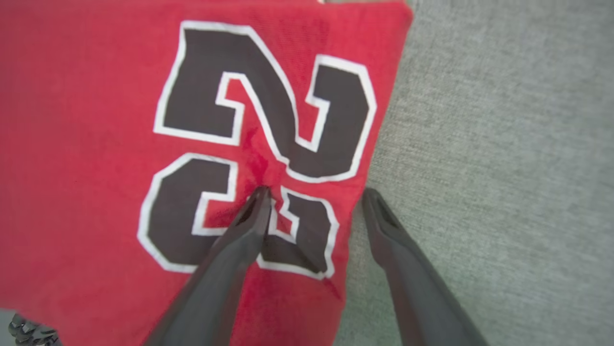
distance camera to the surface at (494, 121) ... 8.0 centimetres
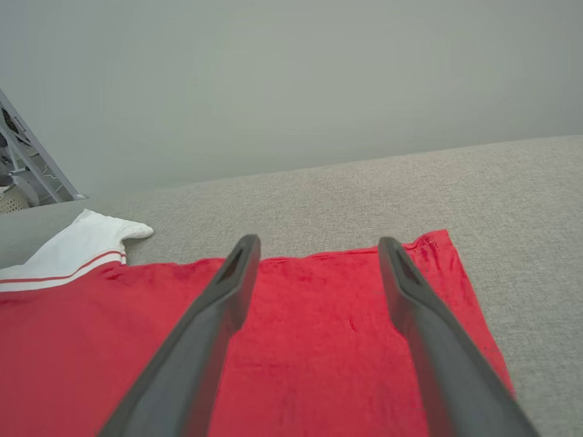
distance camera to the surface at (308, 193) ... 31.5 centimetres
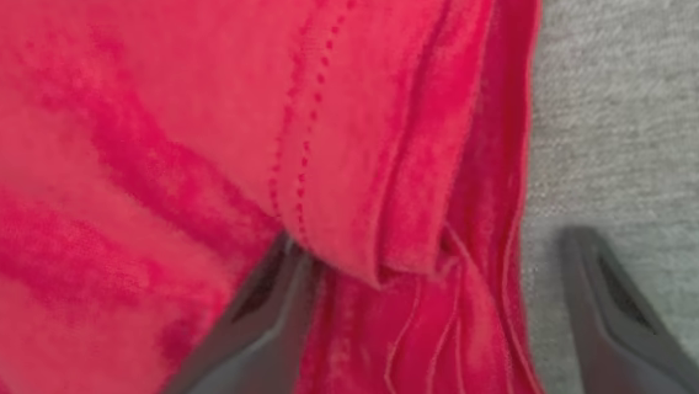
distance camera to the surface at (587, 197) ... 8.7 centimetres
